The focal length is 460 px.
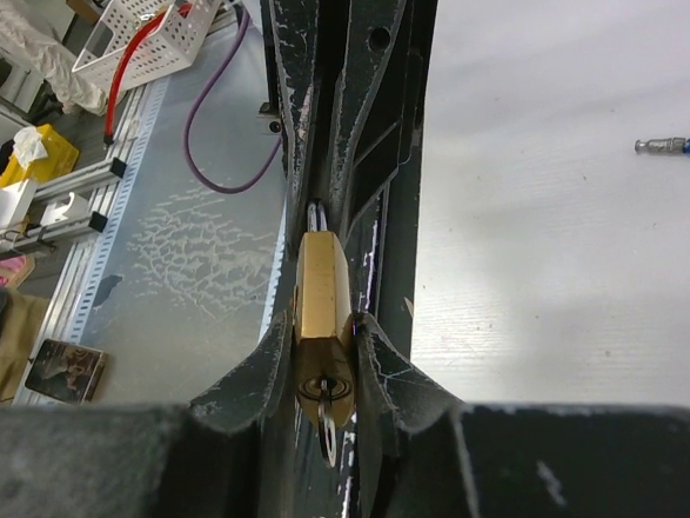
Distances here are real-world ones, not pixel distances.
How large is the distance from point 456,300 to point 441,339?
1.45 inches

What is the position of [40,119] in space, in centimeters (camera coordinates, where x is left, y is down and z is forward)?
(239.9, -109.8, 355.0)

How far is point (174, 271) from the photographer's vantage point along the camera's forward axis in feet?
2.00

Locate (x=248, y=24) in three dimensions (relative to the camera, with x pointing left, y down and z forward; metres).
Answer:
(0.165, -0.400, 0.783)

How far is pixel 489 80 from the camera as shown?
48.7 cm

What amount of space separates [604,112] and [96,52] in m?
0.96

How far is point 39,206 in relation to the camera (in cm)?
89.6

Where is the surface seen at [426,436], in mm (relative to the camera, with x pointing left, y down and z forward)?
(-8, 17, 43)

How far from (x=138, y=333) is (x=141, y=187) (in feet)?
0.88

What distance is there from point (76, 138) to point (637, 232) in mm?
3484

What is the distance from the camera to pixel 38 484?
0.03m

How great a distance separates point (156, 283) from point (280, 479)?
0.61m

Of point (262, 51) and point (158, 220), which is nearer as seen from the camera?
point (158, 220)

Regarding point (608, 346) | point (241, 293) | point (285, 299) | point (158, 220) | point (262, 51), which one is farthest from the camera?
point (262, 51)

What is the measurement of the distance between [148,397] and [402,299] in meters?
0.33

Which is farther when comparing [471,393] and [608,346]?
[471,393]

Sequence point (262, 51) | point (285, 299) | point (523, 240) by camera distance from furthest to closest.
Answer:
point (262, 51) > point (285, 299) > point (523, 240)

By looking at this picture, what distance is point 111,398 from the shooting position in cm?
56.4

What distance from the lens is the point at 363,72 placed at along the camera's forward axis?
161 millimetres

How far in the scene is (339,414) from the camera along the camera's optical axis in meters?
0.13

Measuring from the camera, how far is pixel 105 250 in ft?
2.35

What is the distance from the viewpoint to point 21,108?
3817 millimetres

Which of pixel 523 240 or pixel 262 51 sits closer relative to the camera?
pixel 523 240
